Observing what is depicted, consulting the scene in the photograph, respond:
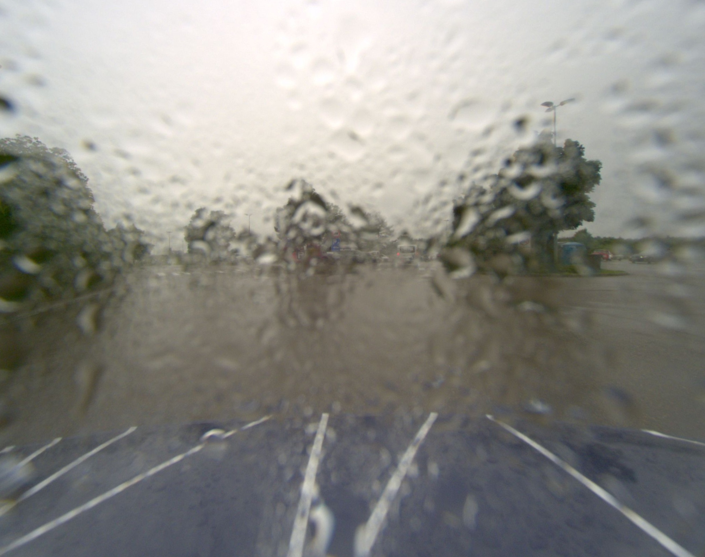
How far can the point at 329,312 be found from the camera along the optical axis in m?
8.78

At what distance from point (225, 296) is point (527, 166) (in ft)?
54.1

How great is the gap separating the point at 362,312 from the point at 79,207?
21810 millimetres

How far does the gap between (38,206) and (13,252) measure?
1377 cm

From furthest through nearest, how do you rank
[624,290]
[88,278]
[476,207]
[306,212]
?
[476,207]
[306,212]
[88,278]
[624,290]

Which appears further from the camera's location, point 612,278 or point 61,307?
point 612,278

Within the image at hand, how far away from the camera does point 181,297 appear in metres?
11.5

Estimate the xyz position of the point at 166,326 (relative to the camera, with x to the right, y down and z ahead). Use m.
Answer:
(-4.31, 1.10, 7.16)

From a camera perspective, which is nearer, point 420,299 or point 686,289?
point 420,299

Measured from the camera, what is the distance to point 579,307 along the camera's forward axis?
359 inches

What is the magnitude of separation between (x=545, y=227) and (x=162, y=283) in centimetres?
1996

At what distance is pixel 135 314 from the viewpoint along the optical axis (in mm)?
8387

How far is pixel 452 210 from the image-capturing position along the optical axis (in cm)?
2927

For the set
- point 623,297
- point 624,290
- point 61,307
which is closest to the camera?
point 61,307

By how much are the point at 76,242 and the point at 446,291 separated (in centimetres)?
1495

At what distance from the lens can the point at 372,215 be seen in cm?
7772

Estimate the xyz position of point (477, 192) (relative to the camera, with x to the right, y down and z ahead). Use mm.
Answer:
(10808, -7512, 28488)

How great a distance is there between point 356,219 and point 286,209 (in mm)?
47191

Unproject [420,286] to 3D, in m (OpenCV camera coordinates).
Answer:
(2.84, 0.33, 14.09)

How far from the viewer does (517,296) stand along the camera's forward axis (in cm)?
1113

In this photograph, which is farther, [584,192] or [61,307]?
[584,192]

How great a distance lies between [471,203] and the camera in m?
28.6

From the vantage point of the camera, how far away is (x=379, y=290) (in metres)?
12.9
